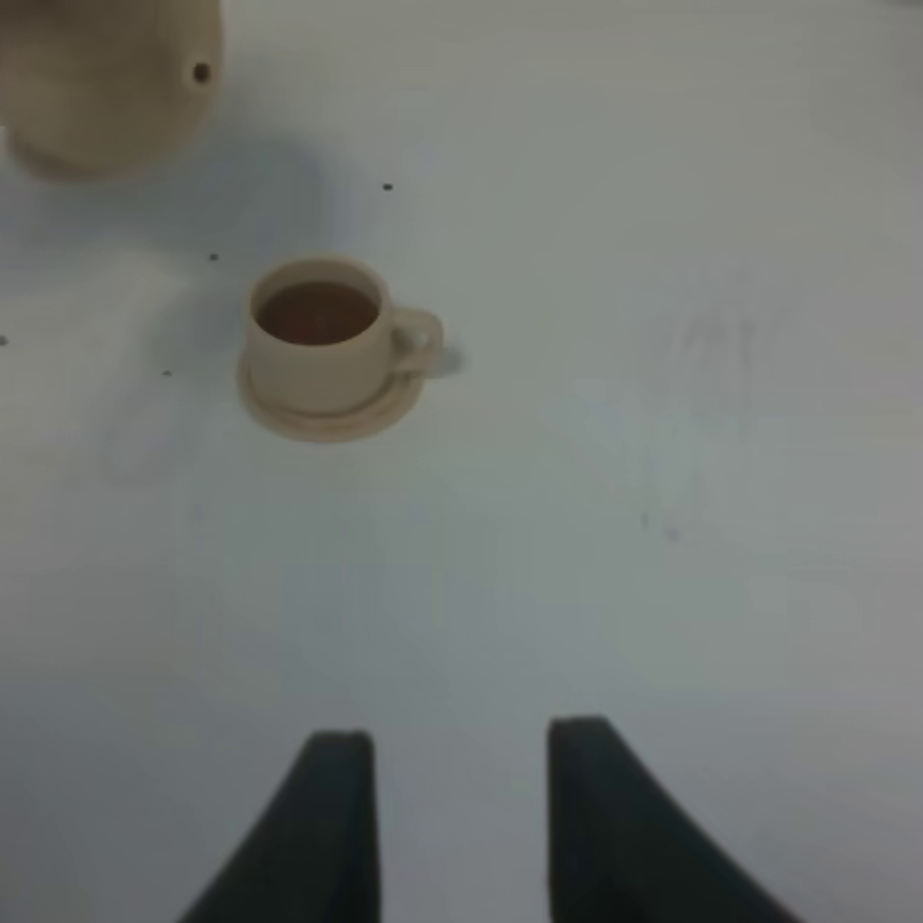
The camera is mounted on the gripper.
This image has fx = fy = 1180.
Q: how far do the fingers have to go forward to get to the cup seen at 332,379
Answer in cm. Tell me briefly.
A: I'd say 32.2 cm.
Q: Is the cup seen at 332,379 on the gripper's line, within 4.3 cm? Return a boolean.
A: false
